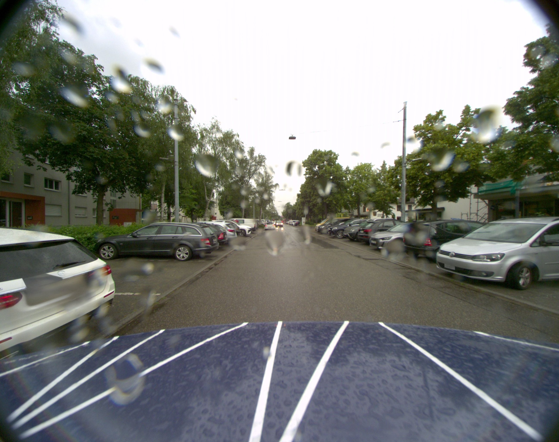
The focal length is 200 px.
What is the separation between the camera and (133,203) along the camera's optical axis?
33121mm

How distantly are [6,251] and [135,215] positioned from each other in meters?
35.1

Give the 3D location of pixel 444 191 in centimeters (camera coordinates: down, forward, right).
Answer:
(-314, 1945, 1620)

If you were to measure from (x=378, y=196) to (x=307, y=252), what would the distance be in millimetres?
20280

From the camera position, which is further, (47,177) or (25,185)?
(47,177)

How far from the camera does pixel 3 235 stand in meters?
5.80

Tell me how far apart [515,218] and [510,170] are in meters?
10.8

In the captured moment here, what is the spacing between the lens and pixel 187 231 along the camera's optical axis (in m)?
7.61

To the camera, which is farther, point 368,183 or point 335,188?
point 368,183

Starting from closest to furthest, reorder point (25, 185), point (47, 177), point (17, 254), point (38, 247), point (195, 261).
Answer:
1. point (17, 254)
2. point (38, 247)
3. point (195, 261)
4. point (25, 185)
5. point (47, 177)

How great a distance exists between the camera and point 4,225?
15.0 m

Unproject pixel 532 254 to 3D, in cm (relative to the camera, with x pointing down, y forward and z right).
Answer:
(70, 441, 566)

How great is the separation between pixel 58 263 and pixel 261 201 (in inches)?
1395

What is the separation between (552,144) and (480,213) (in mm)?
15632

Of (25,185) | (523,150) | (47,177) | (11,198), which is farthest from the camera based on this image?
(47,177)

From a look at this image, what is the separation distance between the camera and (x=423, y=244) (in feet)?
24.4

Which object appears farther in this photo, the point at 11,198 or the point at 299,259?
the point at 11,198

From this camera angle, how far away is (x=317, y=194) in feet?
103

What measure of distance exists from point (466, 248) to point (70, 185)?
113ft

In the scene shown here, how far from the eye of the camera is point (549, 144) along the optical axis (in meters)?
10.9

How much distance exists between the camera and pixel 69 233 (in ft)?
24.3

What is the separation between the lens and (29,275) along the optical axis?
7.05ft

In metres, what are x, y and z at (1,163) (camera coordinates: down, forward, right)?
(-2.06, 6.80, -9.68)
